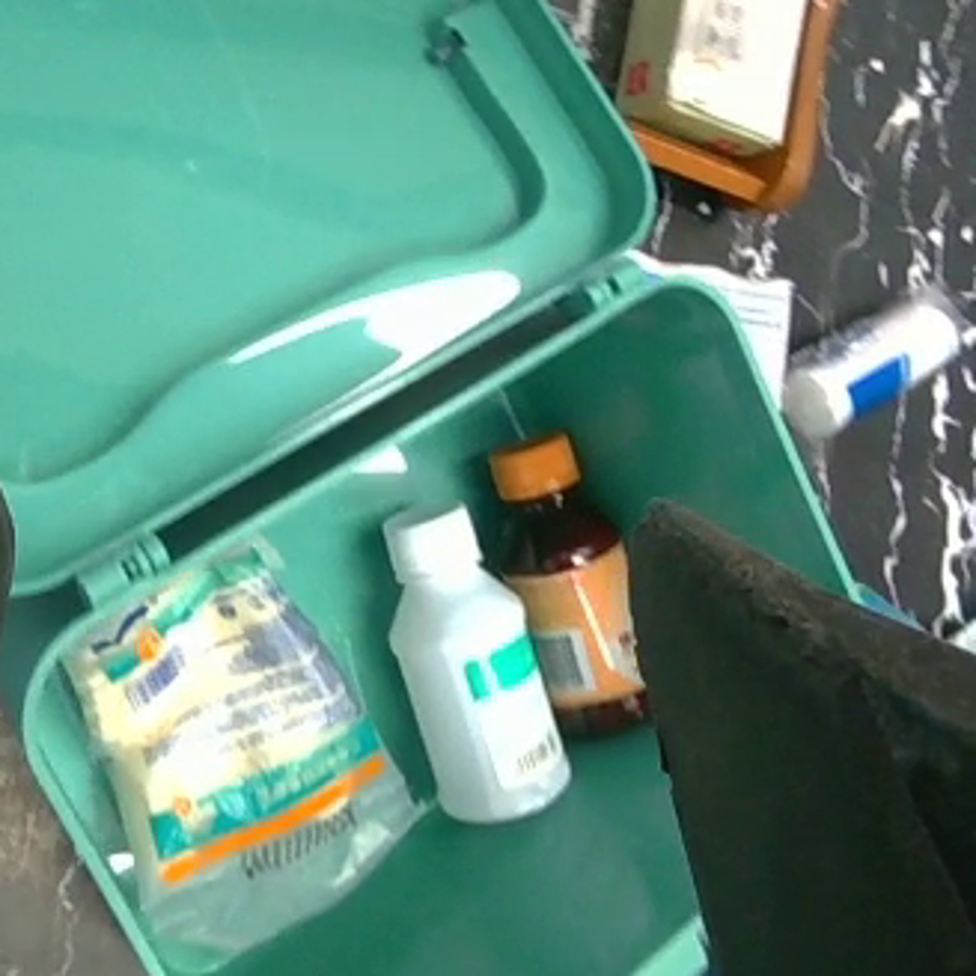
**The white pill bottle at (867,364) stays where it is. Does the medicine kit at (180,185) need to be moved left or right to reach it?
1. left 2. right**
2.

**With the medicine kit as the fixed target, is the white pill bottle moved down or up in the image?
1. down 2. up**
2.

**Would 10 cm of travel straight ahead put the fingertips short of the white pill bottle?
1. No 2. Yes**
2.

